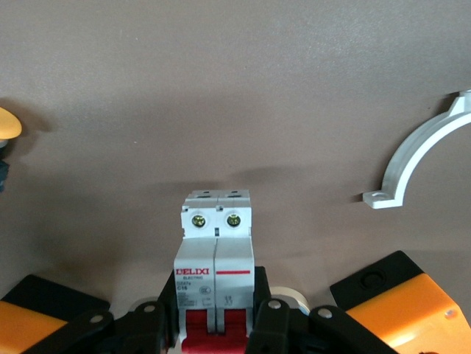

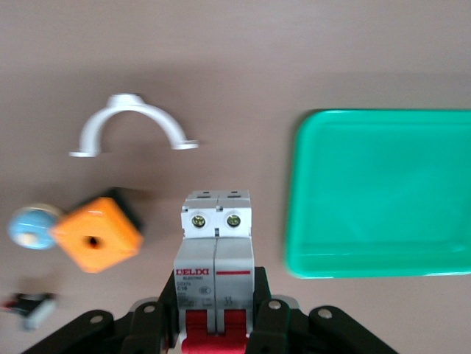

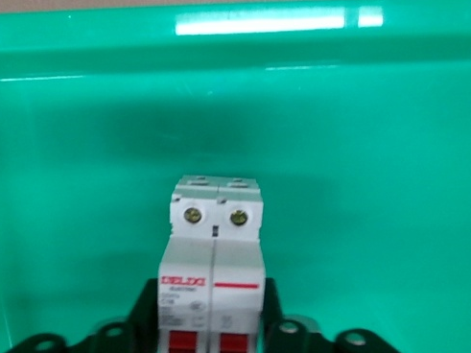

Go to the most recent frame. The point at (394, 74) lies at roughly 17 cm from the camera.
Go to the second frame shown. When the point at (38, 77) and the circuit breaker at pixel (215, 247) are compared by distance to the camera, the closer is the circuit breaker at pixel (215, 247).
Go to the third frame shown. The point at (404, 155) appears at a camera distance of 18 cm.
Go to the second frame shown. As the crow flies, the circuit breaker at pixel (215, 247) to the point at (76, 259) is 40 cm.
